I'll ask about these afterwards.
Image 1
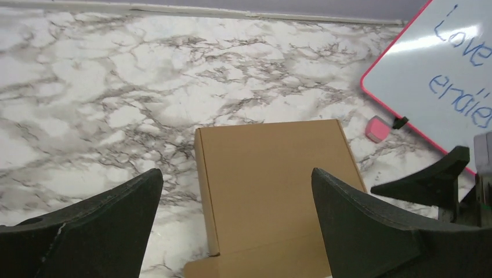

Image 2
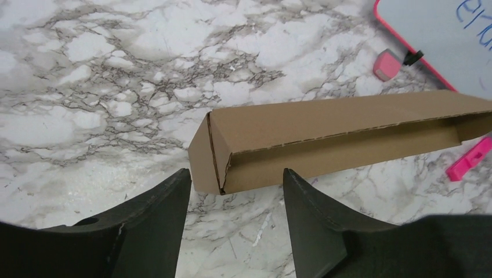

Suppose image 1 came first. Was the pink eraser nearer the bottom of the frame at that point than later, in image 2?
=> yes
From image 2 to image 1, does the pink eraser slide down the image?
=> yes
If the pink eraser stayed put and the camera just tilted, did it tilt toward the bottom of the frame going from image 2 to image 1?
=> no
